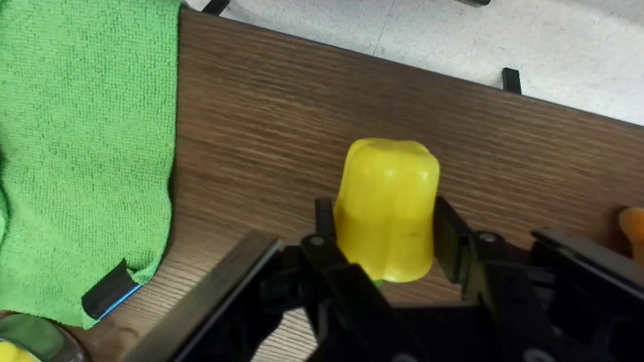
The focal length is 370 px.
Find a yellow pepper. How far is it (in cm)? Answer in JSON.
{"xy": [383, 211], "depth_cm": 15.4}
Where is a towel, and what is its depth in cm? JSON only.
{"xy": [88, 51], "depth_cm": 20.4}
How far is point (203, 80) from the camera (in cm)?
20.1
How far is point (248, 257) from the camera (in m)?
0.112
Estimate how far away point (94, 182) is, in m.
0.225
